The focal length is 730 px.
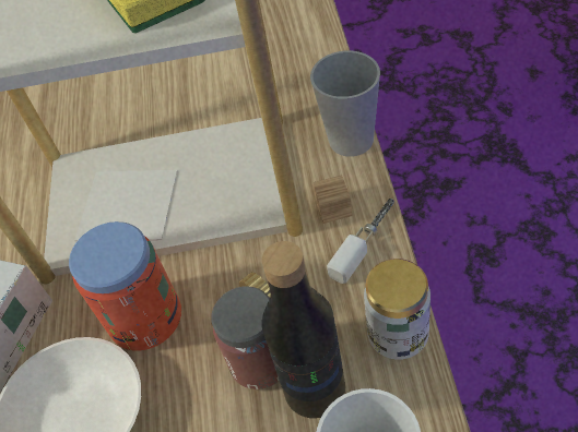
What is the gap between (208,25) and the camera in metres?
0.618

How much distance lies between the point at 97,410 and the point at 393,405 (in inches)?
12.11

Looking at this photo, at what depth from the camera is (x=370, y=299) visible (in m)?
0.658

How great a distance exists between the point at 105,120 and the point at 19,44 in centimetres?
34.7

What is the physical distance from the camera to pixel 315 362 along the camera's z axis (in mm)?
609

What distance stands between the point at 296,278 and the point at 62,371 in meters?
0.338

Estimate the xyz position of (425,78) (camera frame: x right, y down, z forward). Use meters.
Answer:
(0.420, -0.425, 2.223)

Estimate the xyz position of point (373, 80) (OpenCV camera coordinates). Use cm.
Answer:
(9.7, -15.7, 83.9)

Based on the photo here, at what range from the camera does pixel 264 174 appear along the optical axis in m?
0.870

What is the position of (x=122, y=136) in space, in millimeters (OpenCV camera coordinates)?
(-215, -103, 958)

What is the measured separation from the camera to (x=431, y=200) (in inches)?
76.58

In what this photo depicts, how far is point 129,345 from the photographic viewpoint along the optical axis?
75.3 centimetres

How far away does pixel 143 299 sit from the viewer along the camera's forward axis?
699 millimetres

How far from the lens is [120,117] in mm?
980

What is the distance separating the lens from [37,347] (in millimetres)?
787
